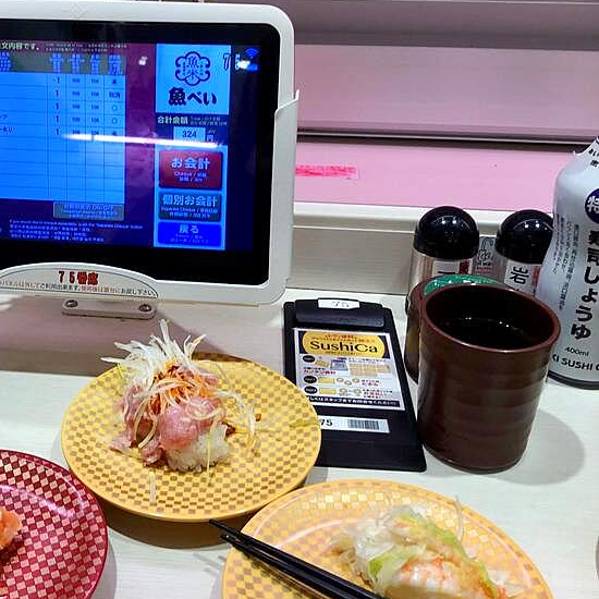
Question: the brown ceramic teacup at 483,374, width
[inches]
Answer: 2.5 inches

Question: What size is the brown ceramic teacup at 483,374 along its longest edge? [inches]
Answer: 3.7 inches

Question: What depth would a depth sensor at the camera report for the touchscreen ordering monitor at 83,146? [inches]
Answer: 24.1 inches

Question: need distance the touchscreen ordering monitor at 83,146 to the brown ceramic teacup at 483,374
[inches]
Answer: 9.9 inches

